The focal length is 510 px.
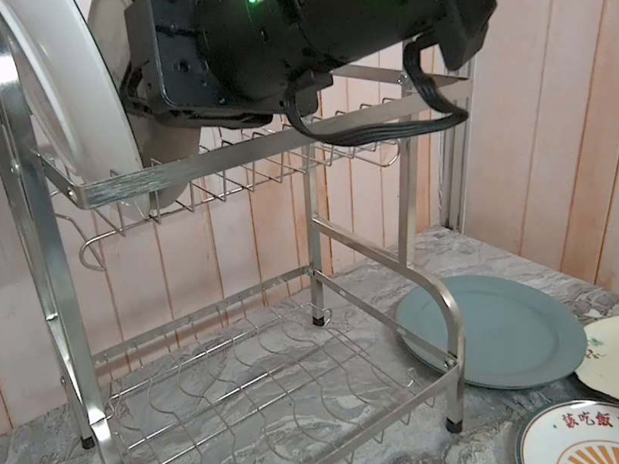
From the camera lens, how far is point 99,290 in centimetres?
62.0

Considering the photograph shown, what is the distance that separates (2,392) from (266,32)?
55.0cm

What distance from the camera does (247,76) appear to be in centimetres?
22.7

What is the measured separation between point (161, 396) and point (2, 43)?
429 millimetres

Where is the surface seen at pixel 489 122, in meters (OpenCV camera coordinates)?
(0.309, -0.178, 0.894)

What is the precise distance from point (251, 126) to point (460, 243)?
68.9 centimetres

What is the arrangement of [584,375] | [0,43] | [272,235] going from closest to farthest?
[0,43], [584,375], [272,235]

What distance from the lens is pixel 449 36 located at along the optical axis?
0.593ft

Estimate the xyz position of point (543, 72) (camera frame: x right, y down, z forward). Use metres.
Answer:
(0.361, -0.232, 0.799)

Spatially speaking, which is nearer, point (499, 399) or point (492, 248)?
point (499, 399)

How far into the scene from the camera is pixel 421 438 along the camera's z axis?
528 mm

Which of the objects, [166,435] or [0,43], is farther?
[166,435]

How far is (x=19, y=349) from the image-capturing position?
0.58m

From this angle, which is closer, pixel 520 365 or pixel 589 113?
pixel 520 365

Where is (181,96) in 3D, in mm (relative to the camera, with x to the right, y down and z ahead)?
(-56, -55, 219)

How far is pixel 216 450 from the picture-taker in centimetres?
52.6

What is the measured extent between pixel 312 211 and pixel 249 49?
1.382 ft

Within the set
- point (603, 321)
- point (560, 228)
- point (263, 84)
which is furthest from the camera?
point (560, 228)

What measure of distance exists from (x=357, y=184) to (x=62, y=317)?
59.0 centimetres

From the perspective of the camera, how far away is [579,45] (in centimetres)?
74.8

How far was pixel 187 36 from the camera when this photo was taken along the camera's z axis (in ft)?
0.74

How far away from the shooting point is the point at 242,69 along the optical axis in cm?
22.6

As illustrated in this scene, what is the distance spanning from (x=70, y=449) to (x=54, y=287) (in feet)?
1.01
